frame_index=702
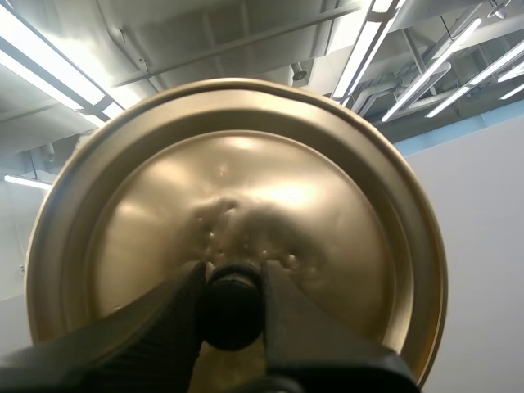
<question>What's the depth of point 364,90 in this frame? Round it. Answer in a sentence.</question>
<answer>Its depth is about 14 ft.</answer>
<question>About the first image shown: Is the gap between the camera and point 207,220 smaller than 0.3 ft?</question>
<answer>No</answer>
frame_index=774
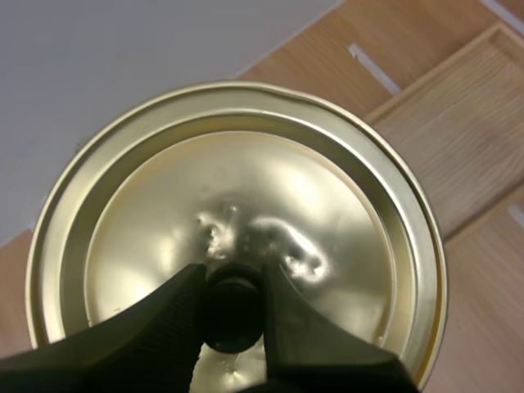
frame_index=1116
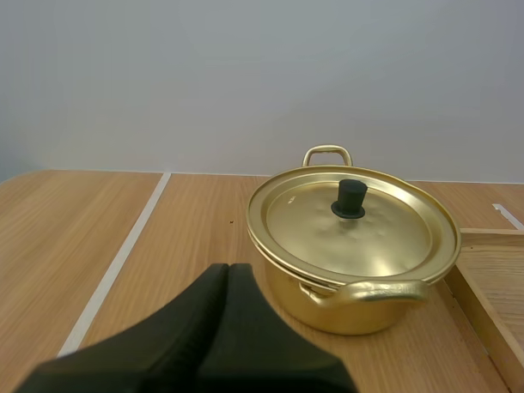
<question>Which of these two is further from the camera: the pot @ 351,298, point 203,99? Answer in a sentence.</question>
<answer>Point 203,99 is further.</answer>
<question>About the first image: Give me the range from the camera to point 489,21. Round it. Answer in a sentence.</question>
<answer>That's 10 ft.</answer>
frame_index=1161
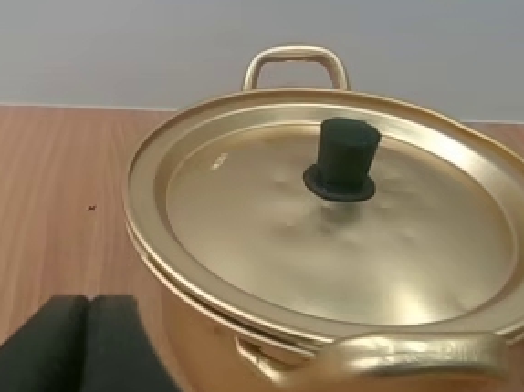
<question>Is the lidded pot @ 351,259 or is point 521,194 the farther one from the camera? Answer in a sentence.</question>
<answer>It would be point 521,194.</answer>
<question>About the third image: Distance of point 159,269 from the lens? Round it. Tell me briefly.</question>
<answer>Estimated at 1 ft.</answer>
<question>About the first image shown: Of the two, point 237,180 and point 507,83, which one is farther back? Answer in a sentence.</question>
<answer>Point 507,83, it's more distant.</answer>
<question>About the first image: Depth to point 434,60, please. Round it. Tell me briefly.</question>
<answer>Depth: 11 ft.</answer>
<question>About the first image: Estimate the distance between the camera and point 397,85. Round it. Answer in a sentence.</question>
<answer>The depth is 14 ft.</answer>
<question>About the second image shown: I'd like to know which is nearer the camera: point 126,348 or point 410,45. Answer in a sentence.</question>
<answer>Point 126,348 is closer to the camera.</answer>
